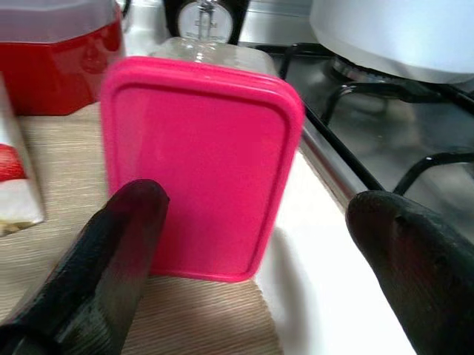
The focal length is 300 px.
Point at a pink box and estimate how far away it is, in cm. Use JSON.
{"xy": [201, 167], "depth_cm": 10.4}
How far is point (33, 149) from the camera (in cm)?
18.0
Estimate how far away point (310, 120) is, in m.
0.254
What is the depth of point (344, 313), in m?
0.135
